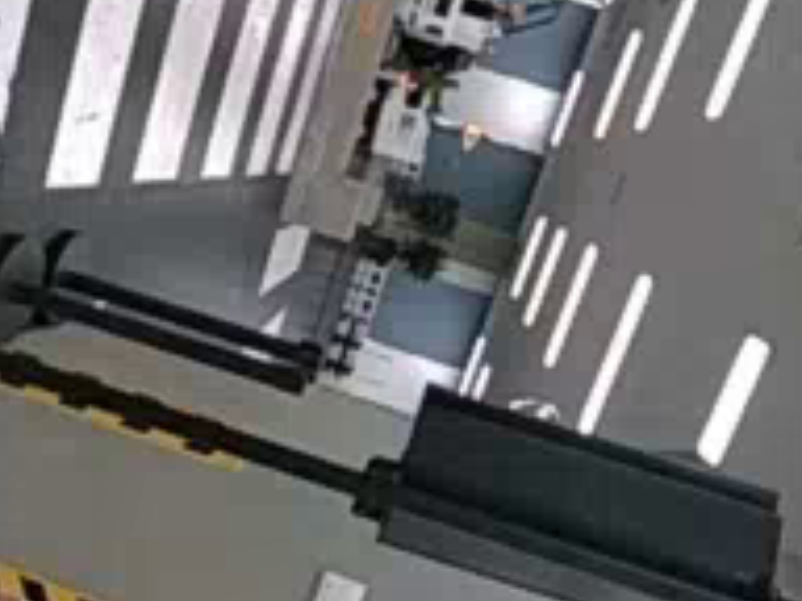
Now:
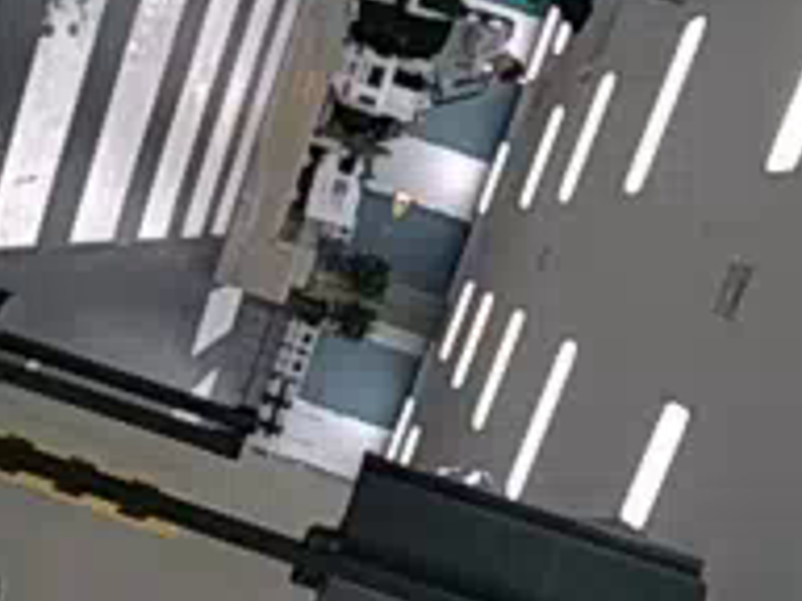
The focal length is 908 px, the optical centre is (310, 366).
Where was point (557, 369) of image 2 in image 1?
[632, 304]
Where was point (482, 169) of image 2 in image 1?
[555, 99]
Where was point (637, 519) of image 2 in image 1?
[713, 456]
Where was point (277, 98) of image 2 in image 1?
[341, 30]
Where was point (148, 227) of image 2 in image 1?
[211, 165]
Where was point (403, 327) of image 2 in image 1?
[472, 265]
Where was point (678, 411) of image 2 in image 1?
[758, 344]
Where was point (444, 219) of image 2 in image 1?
[515, 152]
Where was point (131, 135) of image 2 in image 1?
[192, 70]
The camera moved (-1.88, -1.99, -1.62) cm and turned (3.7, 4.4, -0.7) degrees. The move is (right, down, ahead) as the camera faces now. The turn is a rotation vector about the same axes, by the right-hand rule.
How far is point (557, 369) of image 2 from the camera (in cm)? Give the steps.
Same point in image 1: (632, 304)
Lens distortion: small
Without the rotation = (632, 304) rotated by (-3.7, -4.4, 0.7) degrees = (555, 367)
Parallax in x = 555 - 557 = -2 px, too small to triangulate
Depth: about 653.1 cm
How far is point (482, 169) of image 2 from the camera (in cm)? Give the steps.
Same point in image 1: (555, 99)
Lens distortion: small
Without the rotation = (555, 99) rotated by (-3.7, -4.4, 0.7) degrees = (481, 168)
Parallax in x = 481 - 482 = -1 px, too small to triangulate
Depth: about 1140.2 cm
